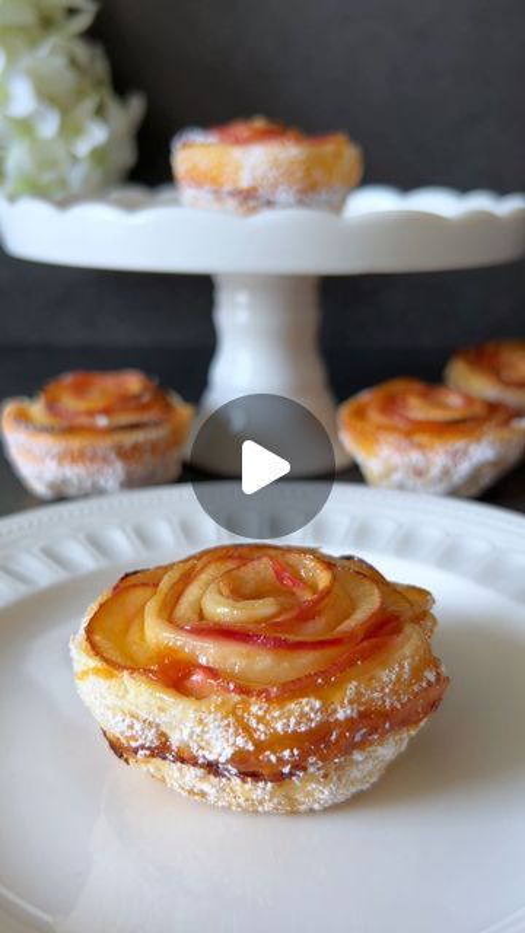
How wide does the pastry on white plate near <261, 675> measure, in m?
0.087 meters.

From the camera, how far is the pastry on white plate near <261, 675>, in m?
0.380 meters.

